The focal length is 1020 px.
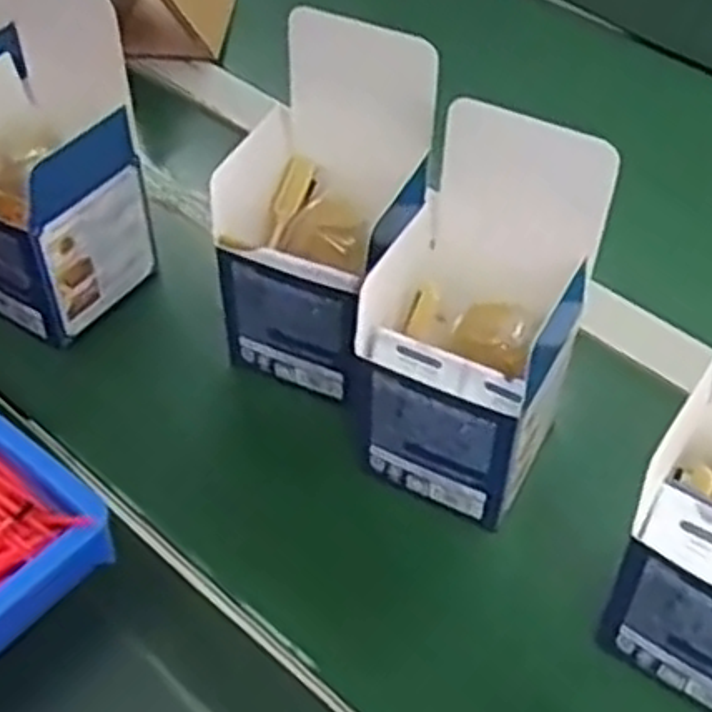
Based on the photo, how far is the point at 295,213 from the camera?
55.2cm

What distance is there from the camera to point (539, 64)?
3.267ft

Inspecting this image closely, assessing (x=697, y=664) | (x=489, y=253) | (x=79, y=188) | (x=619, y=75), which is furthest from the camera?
(x=619, y=75)

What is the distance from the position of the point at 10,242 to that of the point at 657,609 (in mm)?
371

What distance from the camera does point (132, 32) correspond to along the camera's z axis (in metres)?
0.799

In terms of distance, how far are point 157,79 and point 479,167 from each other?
1.143 ft

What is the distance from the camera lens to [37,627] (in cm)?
45.9

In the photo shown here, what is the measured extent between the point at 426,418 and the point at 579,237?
0.109m

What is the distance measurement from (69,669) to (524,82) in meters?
0.745

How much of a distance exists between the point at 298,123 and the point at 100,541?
0.231m

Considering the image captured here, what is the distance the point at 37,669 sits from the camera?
45.4 centimetres

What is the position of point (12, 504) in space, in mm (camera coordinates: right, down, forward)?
(-154, 66, 467)

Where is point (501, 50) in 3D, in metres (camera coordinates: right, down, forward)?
(0.145, -0.305, 0.993)

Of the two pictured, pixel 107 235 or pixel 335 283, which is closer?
pixel 335 283

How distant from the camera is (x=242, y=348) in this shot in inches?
22.02

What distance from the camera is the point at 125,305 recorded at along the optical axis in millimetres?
587

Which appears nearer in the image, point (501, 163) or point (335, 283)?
point (501, 163)

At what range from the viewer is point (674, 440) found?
1.327 ft

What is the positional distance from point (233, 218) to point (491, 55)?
562 mm

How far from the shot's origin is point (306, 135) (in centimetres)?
53.6

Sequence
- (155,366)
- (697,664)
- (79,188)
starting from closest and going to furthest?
(697,664) → (79,188) → (155,366)

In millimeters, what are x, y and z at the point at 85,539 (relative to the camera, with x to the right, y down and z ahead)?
(-115, 78, 442)
